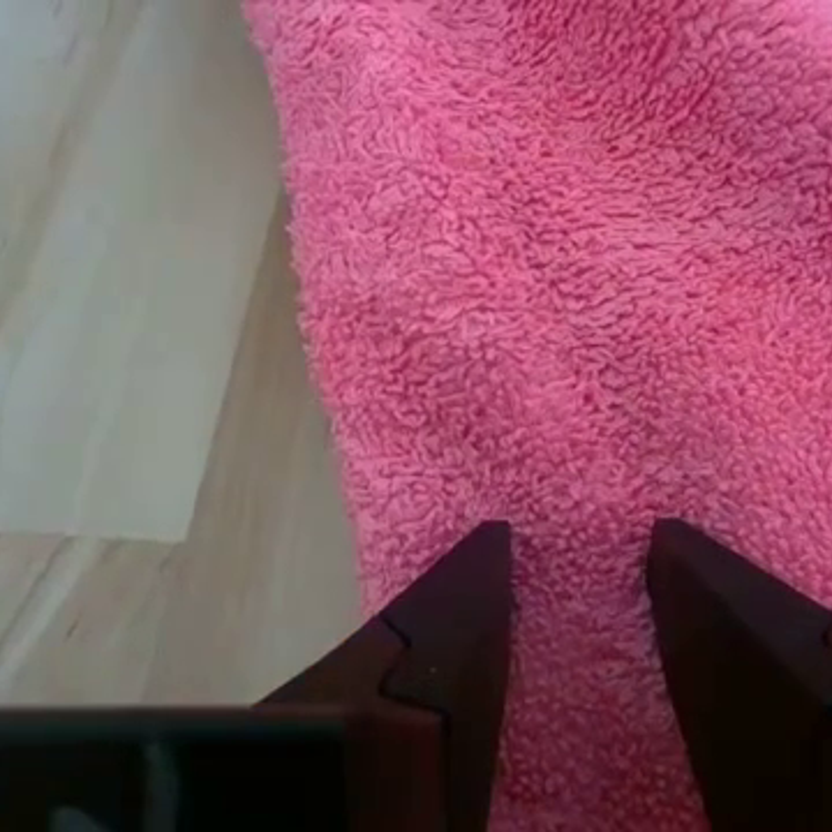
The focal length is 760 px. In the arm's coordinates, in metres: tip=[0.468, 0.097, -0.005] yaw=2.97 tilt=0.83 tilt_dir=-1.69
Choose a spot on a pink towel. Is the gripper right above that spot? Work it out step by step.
Pink towel: at (761, 276)
Where the gripper would land: (592, 547)
Offset right in the image ≈ 0.030 m
Offset up in the image ≈ 0.045 m
Image right, in the arm's axes = (cos(yaw), sin(yaw)) = (cos(2.97), sin(2.97)) = (-0.985, 0.171)
Image up, in the arm's axes = (-sin(yaw), cos(yaw)) = (-0.171, -0.985)
Move = offset right × image right + offset up × image up = 0.030 × (-0.985, 0.171) + 0.045 × (-0.171, -0.985) = (-0.037, -0.039) m
Goal = tip + move = (0.468, 0.097) + (-0.037, -0.039) = (0.431, 0.058) m
Distance to move = √((-0.037)² + (-0.039)²) = 0.054 m
Lined up (within 0.02 m)? 0.054 ≥ 0.02, so no
